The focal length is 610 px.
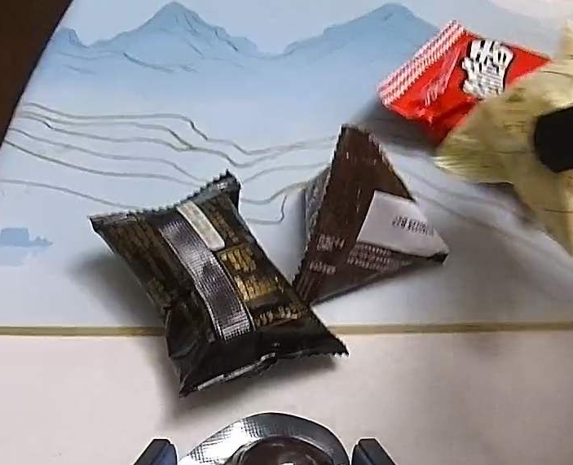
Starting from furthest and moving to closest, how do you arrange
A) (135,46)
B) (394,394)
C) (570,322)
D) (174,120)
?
1. (135,46)
2. (174,120)
3. (570,322)
4. (394,394)

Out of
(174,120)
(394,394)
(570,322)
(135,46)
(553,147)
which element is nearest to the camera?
(553,147)

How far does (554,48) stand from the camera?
0.36 m

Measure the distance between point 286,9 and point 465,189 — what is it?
0.16 metres

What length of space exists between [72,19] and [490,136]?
25.2 centimetres

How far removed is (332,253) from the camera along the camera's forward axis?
0.673 ft

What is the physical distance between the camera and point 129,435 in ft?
0.58

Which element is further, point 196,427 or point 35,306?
point 35,306

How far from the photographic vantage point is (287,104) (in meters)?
0.29

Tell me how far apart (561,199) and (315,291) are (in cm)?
8.8

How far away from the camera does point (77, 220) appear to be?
23.1 centimetres

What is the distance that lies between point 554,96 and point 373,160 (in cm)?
6.3

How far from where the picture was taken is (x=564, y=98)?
0.565 ft

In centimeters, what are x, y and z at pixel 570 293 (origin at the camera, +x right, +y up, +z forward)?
(11.5, -2.2, 22.8)

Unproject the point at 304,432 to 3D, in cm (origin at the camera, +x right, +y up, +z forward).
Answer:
(0.5, -5.2, 15.4)

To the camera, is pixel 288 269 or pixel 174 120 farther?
pixel 174 120

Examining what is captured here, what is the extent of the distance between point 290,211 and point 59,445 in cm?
12.5

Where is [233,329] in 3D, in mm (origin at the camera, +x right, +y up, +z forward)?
(-16, -29, 179)

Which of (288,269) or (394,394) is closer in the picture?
(394,394)

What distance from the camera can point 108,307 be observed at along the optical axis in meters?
0.21

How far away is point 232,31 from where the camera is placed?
32.7 cm

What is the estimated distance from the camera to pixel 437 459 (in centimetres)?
17.9

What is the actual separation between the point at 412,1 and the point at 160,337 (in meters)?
0.28
